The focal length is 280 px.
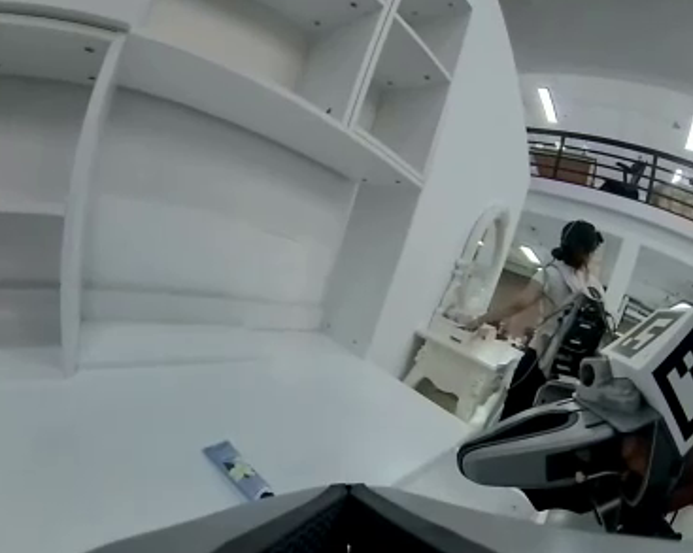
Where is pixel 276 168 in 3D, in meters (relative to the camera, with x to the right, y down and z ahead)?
(-0.179, -0.286, 0.747)

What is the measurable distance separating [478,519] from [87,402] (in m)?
0.466

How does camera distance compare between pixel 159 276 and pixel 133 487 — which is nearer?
pixel 133 487

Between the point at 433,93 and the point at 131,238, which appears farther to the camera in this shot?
the point at 433,93

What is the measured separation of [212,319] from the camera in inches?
27.69

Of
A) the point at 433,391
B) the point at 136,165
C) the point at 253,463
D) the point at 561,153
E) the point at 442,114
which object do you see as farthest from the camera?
the point at 561,153

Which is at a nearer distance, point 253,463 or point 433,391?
point 253,463

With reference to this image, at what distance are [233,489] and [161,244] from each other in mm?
559

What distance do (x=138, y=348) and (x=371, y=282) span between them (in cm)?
61.1

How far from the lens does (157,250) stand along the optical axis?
1.954 ft

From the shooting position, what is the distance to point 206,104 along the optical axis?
1.800ft

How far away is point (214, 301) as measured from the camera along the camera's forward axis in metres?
0.702

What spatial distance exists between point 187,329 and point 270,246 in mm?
312

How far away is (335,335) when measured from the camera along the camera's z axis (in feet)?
2.986

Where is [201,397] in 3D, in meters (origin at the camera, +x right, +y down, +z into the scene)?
(-0.234, 0.183, 0.395)

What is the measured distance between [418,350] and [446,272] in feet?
1.498

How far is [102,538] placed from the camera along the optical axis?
0.431 feet

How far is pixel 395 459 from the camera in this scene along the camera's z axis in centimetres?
38.2

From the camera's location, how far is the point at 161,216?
1.928 ft

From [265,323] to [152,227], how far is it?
399 millimetres

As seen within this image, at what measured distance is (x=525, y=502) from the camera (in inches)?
16.16

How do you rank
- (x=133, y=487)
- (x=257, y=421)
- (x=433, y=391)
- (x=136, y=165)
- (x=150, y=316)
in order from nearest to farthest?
(x=133, y=487) < (x=257, y=421) < (x=136, y=165) < (x=150, y=316) < (x=433, y=391)

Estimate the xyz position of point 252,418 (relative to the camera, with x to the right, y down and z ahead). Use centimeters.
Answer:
(-14.6, 21.1, 38.5)
